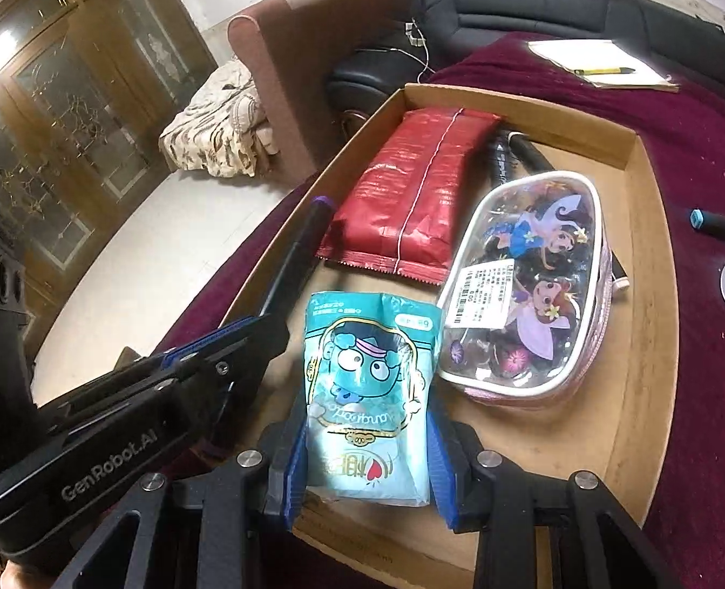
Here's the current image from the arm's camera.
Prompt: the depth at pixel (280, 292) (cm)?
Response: I'd estimate 15 cm.

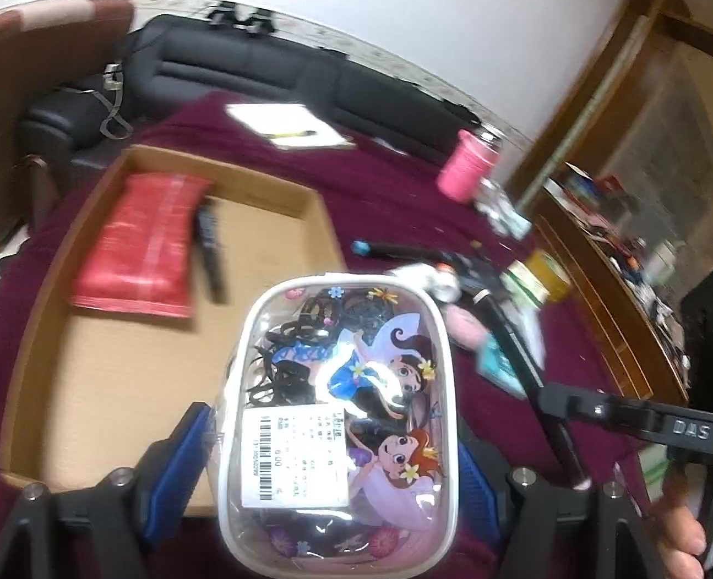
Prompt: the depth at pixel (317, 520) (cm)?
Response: I'd estimate 8 cm.

